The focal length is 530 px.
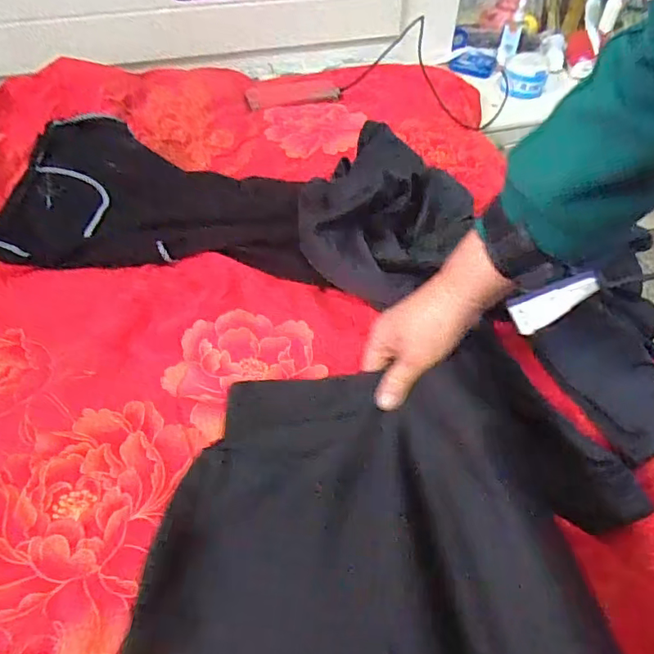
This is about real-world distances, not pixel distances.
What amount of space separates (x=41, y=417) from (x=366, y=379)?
1.067ft

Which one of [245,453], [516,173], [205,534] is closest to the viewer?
[516,173]

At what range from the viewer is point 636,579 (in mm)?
432

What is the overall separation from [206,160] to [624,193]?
27.17 inches

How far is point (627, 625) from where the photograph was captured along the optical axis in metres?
0.405

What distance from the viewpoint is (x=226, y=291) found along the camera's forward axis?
0.644 metres

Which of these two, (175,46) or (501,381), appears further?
(175,46)

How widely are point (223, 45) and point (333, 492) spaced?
1.128 metres

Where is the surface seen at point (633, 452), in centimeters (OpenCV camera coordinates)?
(30.1, 12.4, 51.3)

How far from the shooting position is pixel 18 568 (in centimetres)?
43.8

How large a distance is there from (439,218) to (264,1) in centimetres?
80.2

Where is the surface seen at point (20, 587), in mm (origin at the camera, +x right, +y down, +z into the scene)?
(-252, 215, 430)

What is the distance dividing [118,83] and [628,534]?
1009 mm

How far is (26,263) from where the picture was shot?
0.688 meters

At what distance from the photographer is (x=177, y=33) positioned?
1191 mm

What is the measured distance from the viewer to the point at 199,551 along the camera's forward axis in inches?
16.69

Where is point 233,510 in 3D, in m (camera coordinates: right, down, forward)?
(-0.081, 0.159, 0.452)

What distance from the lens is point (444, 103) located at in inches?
40.26

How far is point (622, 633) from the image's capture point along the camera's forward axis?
40.3 centimetres

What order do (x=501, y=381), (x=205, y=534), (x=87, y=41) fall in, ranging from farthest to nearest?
(x=87, y=41)
(x=501, y=381)
(x=205, y=534)

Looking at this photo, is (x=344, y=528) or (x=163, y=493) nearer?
(x=344, y=528)

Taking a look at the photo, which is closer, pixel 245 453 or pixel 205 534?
pixel 205 534

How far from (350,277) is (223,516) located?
303 millimetres
